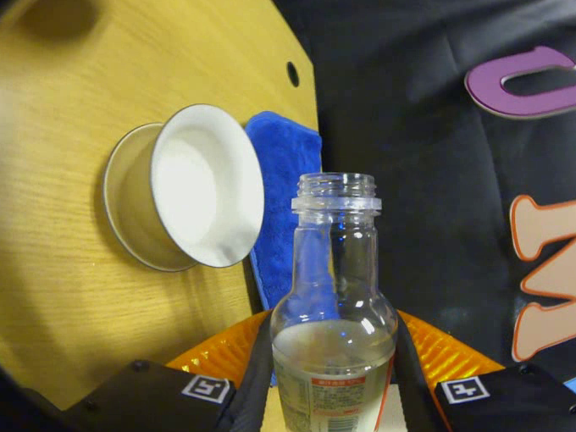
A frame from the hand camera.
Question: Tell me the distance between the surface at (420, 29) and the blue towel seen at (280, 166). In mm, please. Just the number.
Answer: 441

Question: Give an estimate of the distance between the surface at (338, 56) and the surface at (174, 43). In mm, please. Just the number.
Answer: 397

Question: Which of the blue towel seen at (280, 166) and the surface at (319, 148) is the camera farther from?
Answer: surface at (319, 148)

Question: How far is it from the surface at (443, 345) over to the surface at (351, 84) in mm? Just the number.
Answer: 547

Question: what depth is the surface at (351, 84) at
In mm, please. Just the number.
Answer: 484

